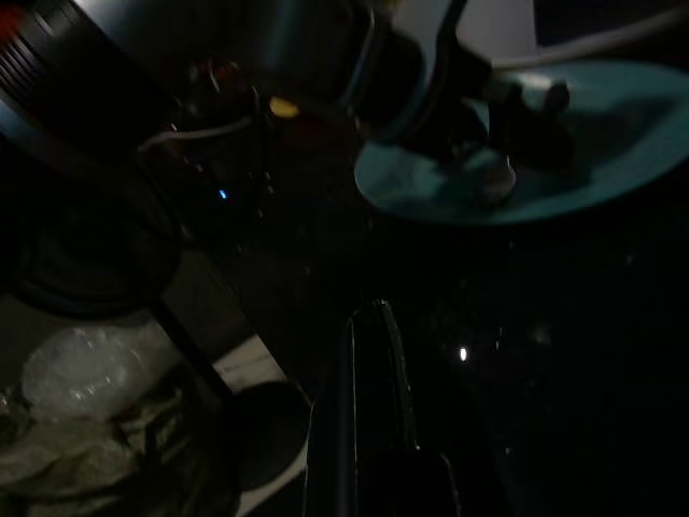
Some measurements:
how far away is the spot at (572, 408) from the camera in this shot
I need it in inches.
I'd say 6.1in.
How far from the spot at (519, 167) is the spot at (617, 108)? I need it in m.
0.089m or so.
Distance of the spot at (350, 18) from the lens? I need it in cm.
18.8cm from the camera.
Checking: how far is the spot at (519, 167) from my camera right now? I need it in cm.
The depth is 26.4cm.
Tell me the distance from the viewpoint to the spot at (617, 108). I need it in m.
I'd say 0.286m.
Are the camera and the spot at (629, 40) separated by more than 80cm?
no
